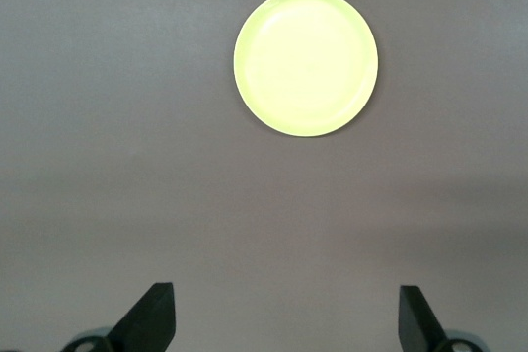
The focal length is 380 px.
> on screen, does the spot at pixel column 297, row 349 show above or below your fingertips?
below
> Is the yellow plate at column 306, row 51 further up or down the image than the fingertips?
up
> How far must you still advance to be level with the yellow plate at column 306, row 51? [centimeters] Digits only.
35.2
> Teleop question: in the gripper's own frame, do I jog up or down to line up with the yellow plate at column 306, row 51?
up
